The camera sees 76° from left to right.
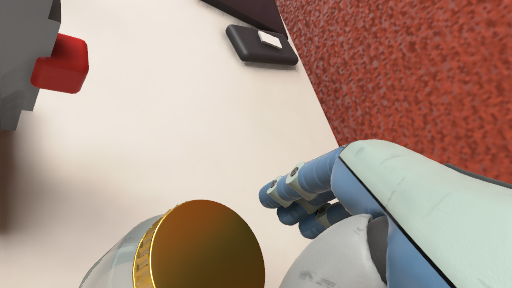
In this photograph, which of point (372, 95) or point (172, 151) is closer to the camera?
point (172, 151)

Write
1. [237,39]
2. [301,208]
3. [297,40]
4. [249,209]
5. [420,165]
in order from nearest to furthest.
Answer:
[420,165]
[301,208]
[249,209]
[237,39]
[297,40]

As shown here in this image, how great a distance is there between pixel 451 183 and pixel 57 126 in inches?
10.33

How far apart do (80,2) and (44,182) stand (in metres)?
0.199

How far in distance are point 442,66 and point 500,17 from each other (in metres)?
0.082

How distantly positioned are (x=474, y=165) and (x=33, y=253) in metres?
0.467

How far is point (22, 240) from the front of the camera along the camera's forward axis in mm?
199

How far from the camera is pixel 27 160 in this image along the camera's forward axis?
0.224 meters

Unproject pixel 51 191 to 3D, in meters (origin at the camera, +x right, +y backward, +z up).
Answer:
(-0.138, -0.223, -0.032)

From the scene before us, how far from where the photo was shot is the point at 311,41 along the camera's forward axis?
64.3 cm

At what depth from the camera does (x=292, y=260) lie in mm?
325

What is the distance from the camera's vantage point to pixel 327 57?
610 mm

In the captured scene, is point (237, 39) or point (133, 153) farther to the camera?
point (237, 39)

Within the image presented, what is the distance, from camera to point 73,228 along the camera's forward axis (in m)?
0.220

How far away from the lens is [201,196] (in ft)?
0.974

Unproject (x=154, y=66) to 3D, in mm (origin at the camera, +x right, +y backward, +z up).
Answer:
(-106, -345, 81)

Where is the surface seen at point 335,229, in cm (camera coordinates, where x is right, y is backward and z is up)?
(1.9, -7.9, -2.0)

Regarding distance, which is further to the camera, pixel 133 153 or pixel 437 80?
pixel 437 80

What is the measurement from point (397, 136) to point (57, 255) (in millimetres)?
452

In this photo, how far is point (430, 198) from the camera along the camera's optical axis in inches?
2.60

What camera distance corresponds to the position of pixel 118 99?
0.296 metres

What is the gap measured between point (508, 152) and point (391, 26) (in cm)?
24.8

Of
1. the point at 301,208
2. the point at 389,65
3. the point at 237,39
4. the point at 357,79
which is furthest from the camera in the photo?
the point at 357,79
